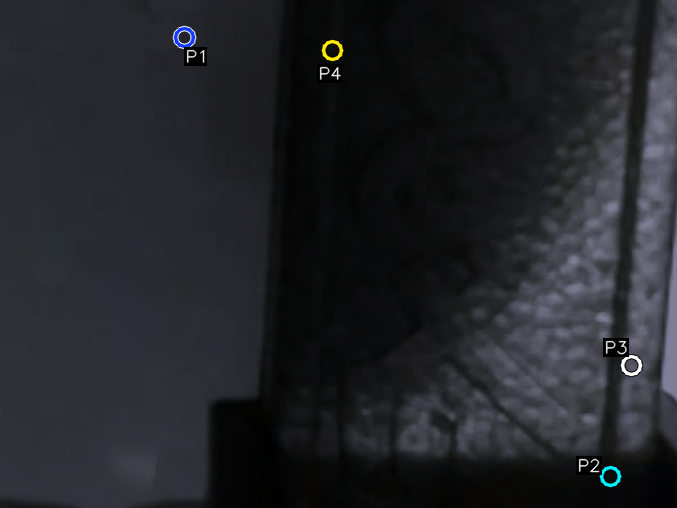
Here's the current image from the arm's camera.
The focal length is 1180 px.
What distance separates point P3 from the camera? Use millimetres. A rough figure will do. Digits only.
151
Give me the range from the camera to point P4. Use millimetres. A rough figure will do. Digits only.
152
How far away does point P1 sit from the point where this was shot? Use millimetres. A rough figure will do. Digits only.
221
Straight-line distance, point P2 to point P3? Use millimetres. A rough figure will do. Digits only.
14
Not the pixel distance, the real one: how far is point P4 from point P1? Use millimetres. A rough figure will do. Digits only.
75
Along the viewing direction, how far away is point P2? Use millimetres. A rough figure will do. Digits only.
150
